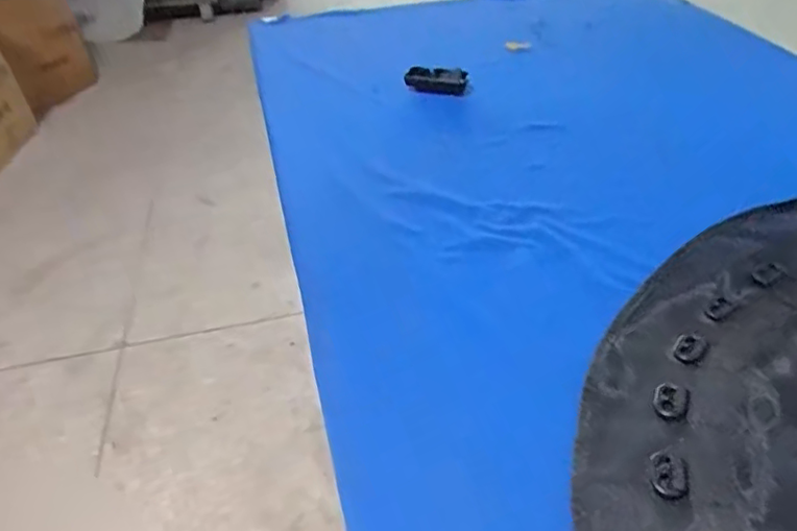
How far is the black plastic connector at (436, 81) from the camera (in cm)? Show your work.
Edge pixels: (403, 78), (468, 81)
True size ≈ 11.8 cm
Size in pixels = √((468 − 403)² + (81 − 78)²) = 65 px
Focal length ≈ 620 px
Distance = focal length × true size ÷ size in pixels = 620 × 11.8 ÷ 65 = 112.6 cm
